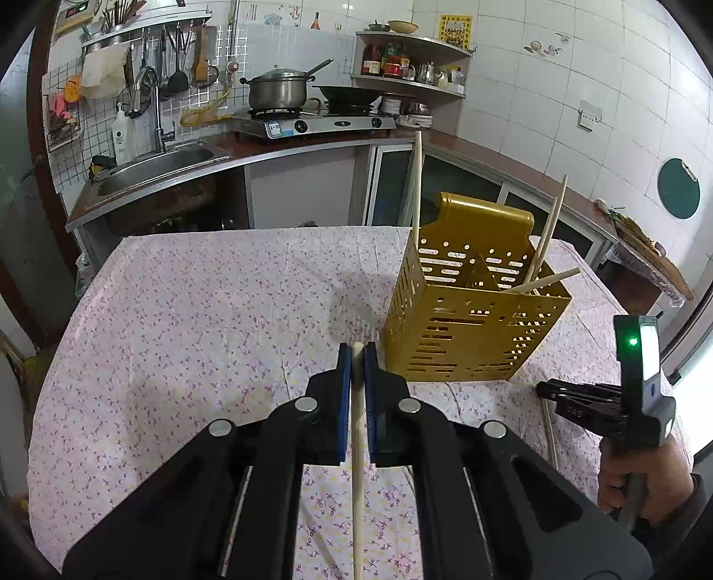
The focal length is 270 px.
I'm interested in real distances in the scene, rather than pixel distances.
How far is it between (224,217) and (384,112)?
4.136 feet

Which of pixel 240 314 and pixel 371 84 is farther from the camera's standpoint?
pixel 371 84

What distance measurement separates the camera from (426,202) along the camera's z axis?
1.46m

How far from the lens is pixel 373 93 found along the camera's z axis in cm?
111.8

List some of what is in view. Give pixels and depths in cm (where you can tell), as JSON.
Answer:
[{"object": "pot", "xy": [279, 89], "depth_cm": 84.0}, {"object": "gas stove", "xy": [311, 122], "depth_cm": 91.9}, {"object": "flowered tablecloth", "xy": [200, 335], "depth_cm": 26.8}, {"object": "long wooden stick", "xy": [357, 468]}, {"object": "gold perforated utensil holder", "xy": [472, 321], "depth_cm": 20.8}, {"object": "sink", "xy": [156, 164], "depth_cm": 79.1}]

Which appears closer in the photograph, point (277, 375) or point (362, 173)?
point (277, 375)

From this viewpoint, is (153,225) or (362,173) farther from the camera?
(362,173)

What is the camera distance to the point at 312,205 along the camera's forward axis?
1159 millimetres

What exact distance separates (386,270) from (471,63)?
181.1cm

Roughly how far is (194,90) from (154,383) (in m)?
1.27

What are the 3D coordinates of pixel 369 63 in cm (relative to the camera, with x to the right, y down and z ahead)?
(8.2, -138.7, 131.8)

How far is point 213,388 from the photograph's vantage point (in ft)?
0.74

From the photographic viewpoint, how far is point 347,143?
1009 millimetres

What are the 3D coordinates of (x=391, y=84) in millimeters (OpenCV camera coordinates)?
(237, -1344, 1480)

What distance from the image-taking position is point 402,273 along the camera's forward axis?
25.4cm

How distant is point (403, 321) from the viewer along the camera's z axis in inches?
9.19

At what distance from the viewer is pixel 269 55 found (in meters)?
0.98

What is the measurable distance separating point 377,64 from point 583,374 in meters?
1.84
